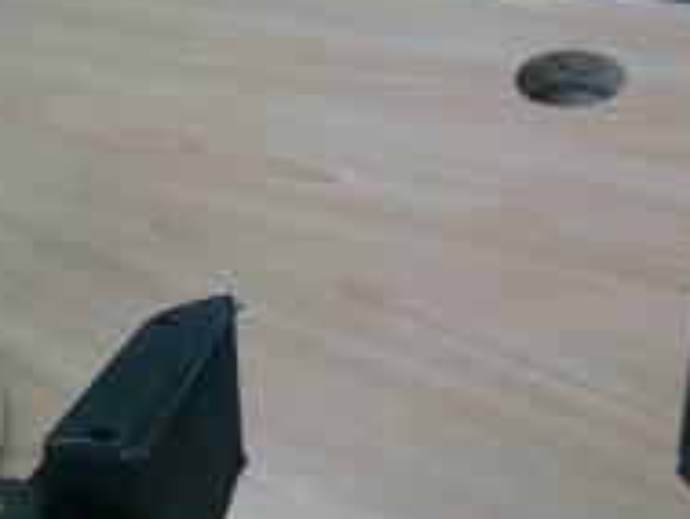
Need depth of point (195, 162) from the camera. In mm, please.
About 352 mm.
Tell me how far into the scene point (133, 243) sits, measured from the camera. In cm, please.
About 31.9 cm.
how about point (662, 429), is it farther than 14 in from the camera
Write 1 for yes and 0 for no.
0
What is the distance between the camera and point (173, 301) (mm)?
About 290 mm.
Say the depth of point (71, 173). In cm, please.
About 36.3 cm.
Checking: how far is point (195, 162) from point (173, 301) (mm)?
About 85 mm.
